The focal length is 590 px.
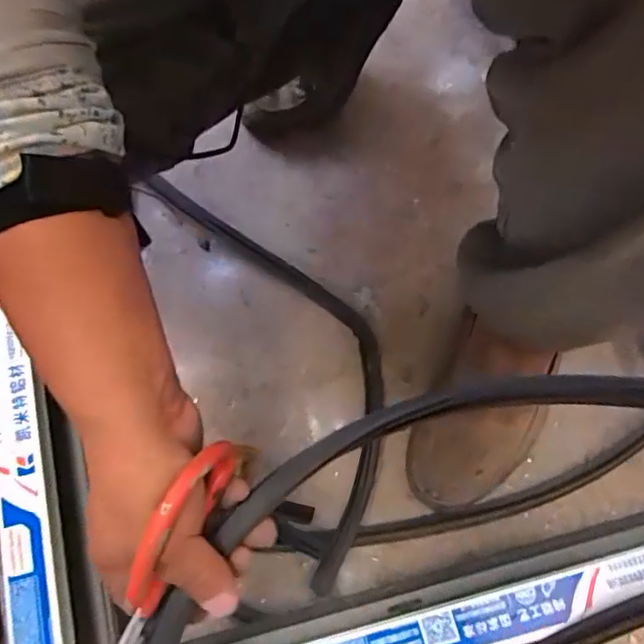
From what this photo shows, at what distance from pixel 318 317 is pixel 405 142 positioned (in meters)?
0.24

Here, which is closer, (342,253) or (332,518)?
(332,518)

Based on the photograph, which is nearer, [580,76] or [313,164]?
[580,76]

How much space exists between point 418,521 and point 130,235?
0.37 meters

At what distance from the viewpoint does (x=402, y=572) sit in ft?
1.71

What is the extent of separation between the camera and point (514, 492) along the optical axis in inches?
21.44

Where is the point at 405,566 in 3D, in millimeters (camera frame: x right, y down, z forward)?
(76, 222, 525)

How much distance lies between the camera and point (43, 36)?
26.9 centimetres

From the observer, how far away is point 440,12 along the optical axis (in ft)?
2.52

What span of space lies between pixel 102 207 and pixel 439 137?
0.50 metres

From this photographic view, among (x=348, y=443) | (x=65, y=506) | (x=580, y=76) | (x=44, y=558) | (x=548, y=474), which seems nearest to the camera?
(x=580, y=76)

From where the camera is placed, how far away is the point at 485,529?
0.54m

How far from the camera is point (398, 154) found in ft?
2.28

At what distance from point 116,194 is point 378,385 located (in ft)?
1.12

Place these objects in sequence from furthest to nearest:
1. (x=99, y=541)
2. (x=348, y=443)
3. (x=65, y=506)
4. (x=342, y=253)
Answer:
(x=342, y=253) → (x=65, y=506) → (x=348, y=443) → (x=99, y=541)

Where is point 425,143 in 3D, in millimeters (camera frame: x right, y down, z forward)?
(119, -205, 695)

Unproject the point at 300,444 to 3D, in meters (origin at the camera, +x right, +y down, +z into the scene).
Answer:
(-0.021, 0.119, 0.565)

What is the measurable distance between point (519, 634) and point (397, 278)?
0.36m

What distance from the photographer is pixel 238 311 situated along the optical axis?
63.2 centimetres

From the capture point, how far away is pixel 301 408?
58.2cm

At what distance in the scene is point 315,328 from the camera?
61.8cm

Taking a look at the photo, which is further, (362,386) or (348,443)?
(362,386)

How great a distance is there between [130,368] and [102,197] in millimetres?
84
